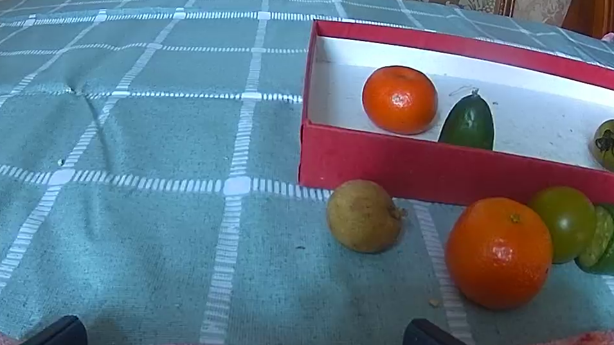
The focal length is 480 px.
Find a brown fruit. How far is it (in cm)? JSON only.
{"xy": [364, 220], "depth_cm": 18.0}
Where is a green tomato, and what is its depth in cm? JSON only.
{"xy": [564, 208], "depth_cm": 17.3}
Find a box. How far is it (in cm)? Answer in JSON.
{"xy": [550, 103], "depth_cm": 32.4}
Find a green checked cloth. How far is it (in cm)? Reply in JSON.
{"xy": [96, 155], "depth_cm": 24.9}
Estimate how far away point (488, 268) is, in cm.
15.4
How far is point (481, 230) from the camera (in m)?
0.158
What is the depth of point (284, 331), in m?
0.160
